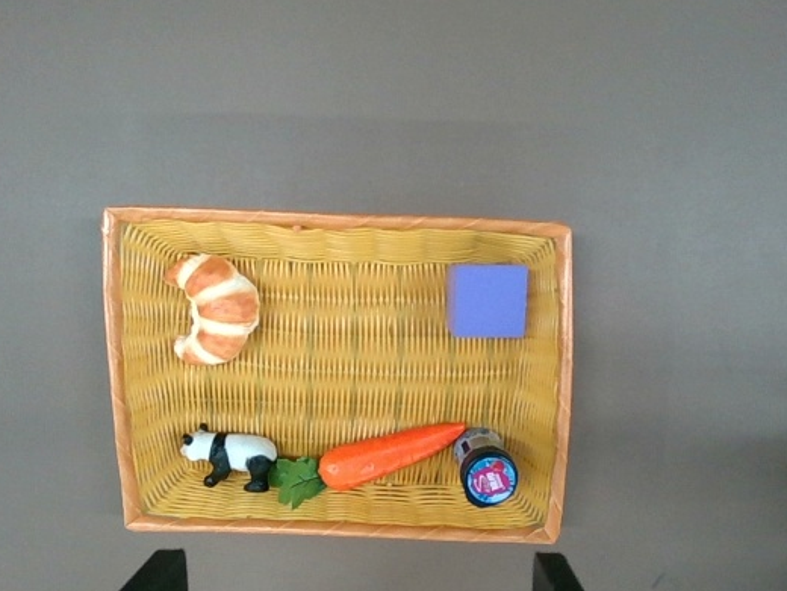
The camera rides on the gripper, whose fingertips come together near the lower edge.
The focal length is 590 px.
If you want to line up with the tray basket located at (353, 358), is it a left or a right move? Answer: Left!
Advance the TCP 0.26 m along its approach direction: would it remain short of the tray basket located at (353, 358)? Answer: yes
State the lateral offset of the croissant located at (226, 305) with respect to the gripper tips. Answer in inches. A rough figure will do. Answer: I'd say 5 in to the left.
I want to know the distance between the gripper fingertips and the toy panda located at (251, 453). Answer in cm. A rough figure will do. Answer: Approximately 40 cm.
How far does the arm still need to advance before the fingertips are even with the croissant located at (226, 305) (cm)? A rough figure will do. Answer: 35 cm in the pointing direction.
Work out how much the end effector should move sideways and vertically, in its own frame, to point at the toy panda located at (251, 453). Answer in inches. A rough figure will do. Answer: Shift 5 in to the left and 2 in down.
